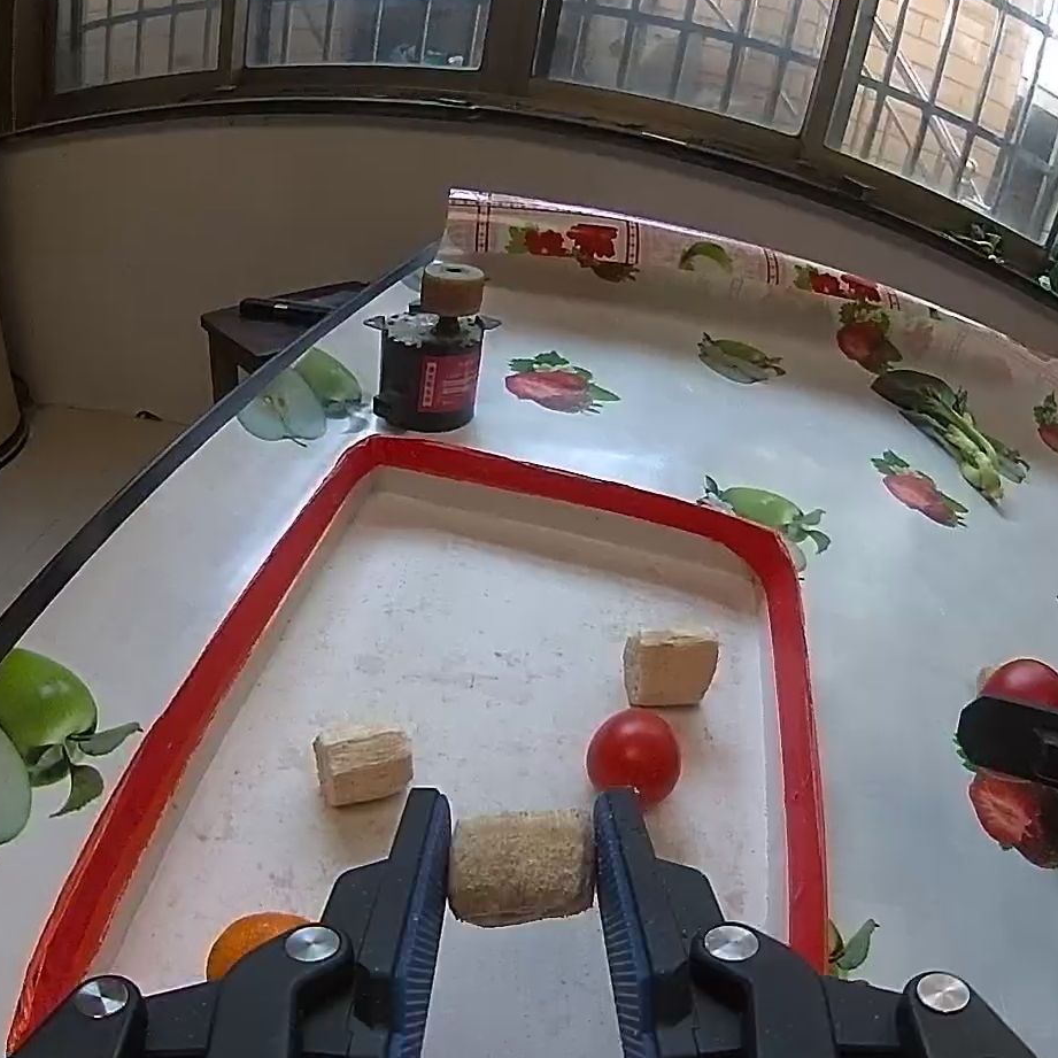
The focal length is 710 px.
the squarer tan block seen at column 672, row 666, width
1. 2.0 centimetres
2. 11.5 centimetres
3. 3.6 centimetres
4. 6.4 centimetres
3. 3.6 centimetres
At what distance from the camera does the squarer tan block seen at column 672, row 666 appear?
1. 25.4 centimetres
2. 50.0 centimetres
1. 25.4 centimetres
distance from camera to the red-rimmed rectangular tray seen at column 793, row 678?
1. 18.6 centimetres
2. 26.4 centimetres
2. 26.4 centimetres
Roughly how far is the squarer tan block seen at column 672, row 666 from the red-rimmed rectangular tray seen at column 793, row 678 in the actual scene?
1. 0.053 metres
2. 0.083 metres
1. 0.053 metres
